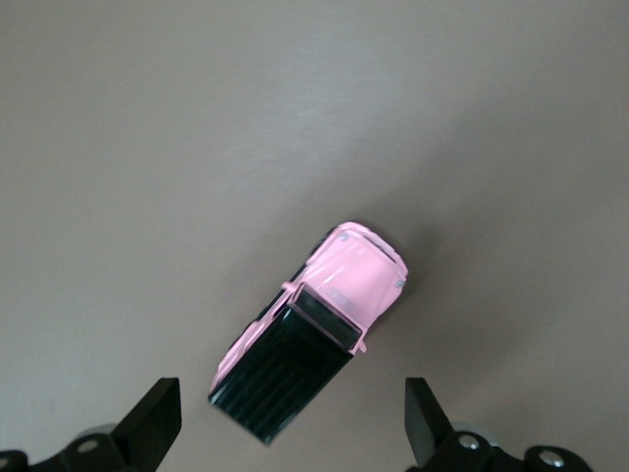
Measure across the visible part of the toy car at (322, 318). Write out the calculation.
Physical span ≈ 11.9 cm
Endpoints: (237, 420), (386, 243)
Span in pixels = √((386 - 237)² + (420 - 243)²) = 231 px
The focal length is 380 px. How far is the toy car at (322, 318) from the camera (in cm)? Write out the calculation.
Depth = focal length · physical span / span in pixels = 380 · 11.9 / 231 = 19.6 cm
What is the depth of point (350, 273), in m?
0.193
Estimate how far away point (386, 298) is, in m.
0.198
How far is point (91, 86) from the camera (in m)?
0.215
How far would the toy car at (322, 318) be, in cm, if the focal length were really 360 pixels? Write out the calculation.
Depth = focal length · physical span / span in pixels = 360 · 11.9 / 231 = 18.5 cm
